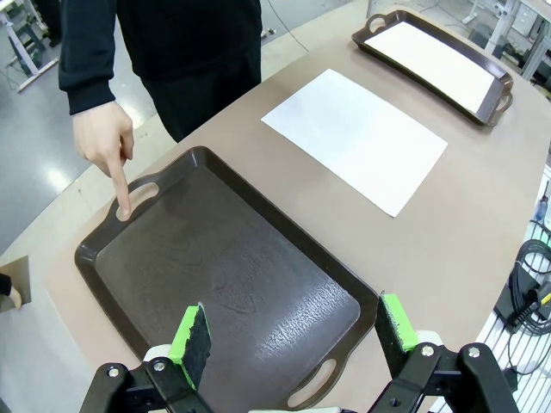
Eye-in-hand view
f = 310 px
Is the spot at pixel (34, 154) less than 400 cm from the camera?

yep

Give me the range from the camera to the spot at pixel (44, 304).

It's roughly 126.6 cm from the lens.

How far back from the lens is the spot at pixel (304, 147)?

The spot at pixel (304, 147) sits about 52.9 cm away.

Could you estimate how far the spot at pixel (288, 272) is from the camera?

Somewhere near 42.9 cm.

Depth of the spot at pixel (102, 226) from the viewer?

It's 44.7 cm away.

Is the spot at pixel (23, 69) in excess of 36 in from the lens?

yep

